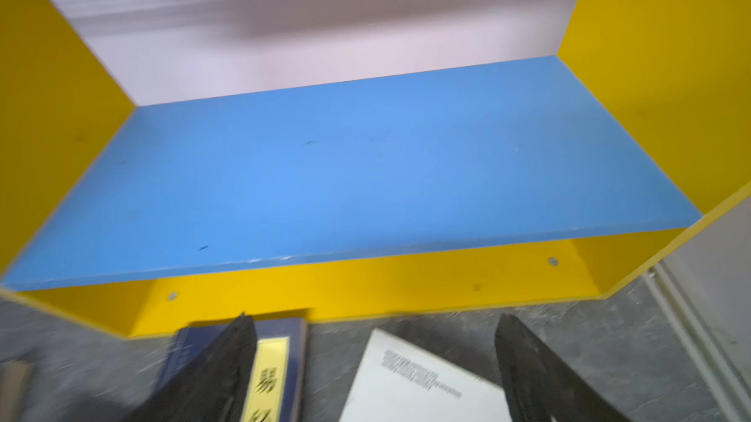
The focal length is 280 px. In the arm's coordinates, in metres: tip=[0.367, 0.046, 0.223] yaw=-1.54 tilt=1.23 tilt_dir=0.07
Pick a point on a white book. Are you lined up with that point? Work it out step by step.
White book: pixel (413, 392)
Where the gripper would land if lowered straight down: (397, 403)
Gap right in the picture ≈ 0.013 m
Gap up in the picture ≈ 0.006 m
Picture right, in the arm's axes = (cos(yaw), sin(yaw)) = (cos(-1.54), sin(-1.54)) = (0.031, -1.000)
Picture up, in the arm's axes = (-sin(yaw), cos(yaw)) = (1.000, 0.031)
Move = gap right × picture right + gap up × picture up = 0.013 × (0.031, -1.000) + 0.006 × (1.000, 0.031) = (0.006, -0.013) m
Goal = tip + move = (0.367, 0.046) + (0.006, -0.013) = (0.373, 0.033) m
Distance to move = √(0.006² + (-0.013)²) = 0.014 m
Lined up (within 0.02 m)? 0.014 < 0.02, so yes
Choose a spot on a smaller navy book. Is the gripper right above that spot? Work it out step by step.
Smaller navy book: pixel (275, 382)
Where the gripper would land if lowered straight down: (397, 403)
Gap right in the picture ≈ -0.109 m
Gap up in the picture ≈ 0.019 m
Picture right, in the arm's axes = (cos(yaw), sin(yaw)) = (cos(-1.54), sin(-1.54)) = (0.031, -1.000)
Picture up, in the arm's axes = (-sin(yaw), cos(yaw)) = (1.000, 0.031)
Move = gap right × picture right + gap up × picture up = -0.109 × (0.031, -1.000) + 0.019 × (1.000, 0.031) = (0.016, 0.110) m
Goal = tip + move = (0.367, 0.046) + (0.016, 0.110) = (0.383, 0.156) m
Distance to move = √(0.016² + 0.110²) = 0.111 m
Lined up (within 0.02 m)? 0.111 ≥ 0.02, so no
